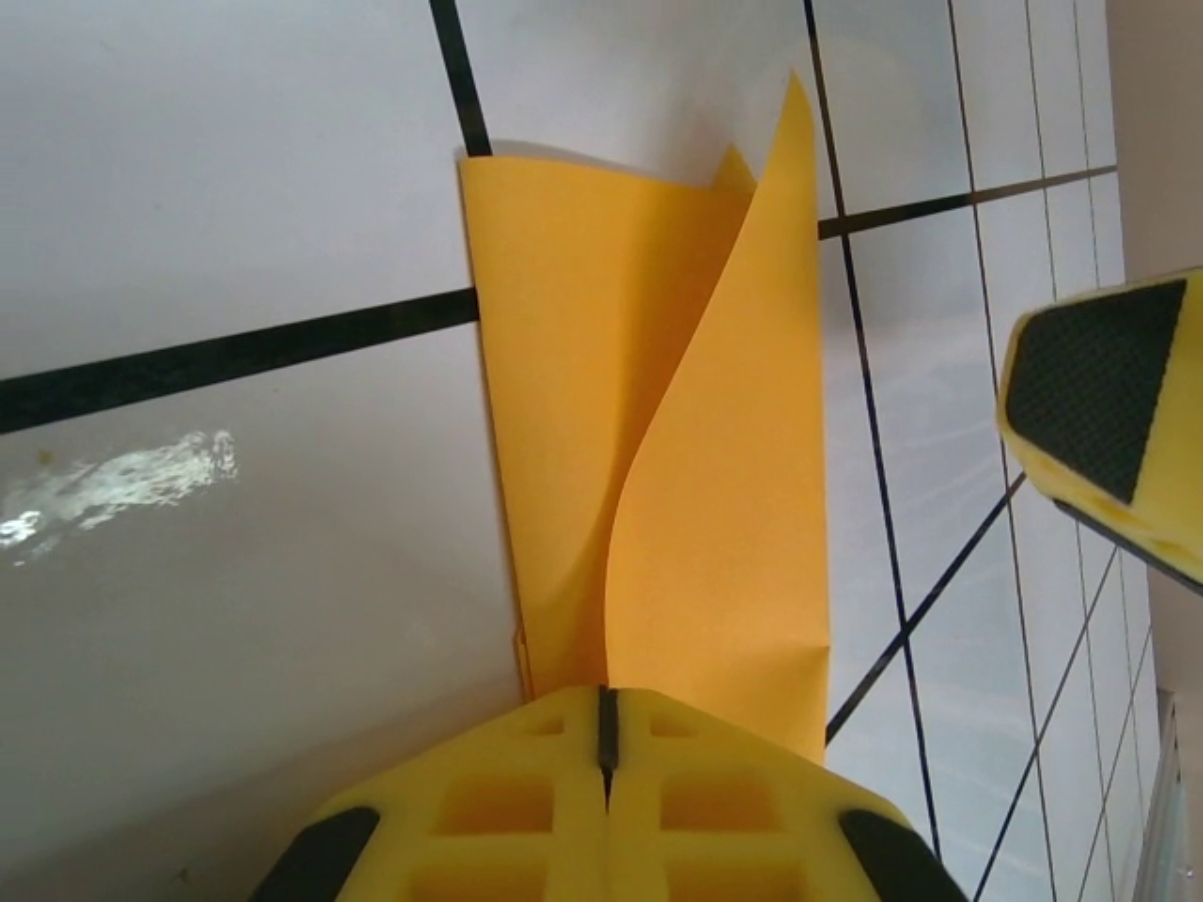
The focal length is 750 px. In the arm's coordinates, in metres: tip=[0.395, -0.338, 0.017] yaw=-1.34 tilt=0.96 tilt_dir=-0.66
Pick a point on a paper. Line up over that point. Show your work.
Paper: at (649, 309)
Going straight down, the gripper lands at: (565, 714)
Error right in the image ~ 0.014 m
Error up in the image ~ 0.056 m
Image right, in the arm's axes = (cos(yaw), sin(yaw)) = (cos(-1.34), sin(-1.34)) = (0.229, -0.973)
Image up, in the arm's axes = (-sin(yaw), cos(yaw)) = (0.973, 0.229)
Move = error right * image right + error up * image up = 0.014 * (0.229, -0.973) + 0.056 * (0.973, 0.229) = (0.058, -0.001) m
Target = tip + move = (0.395, -0.338) + (0.058, -0.001) = (0.453, -0.339) m
Distance to move = sqrt(0.058**2 + (-0.001)**2) = 0.058 m
Lined up to begin with (within 0.02 m)? 0.058 >= 0.02, so no
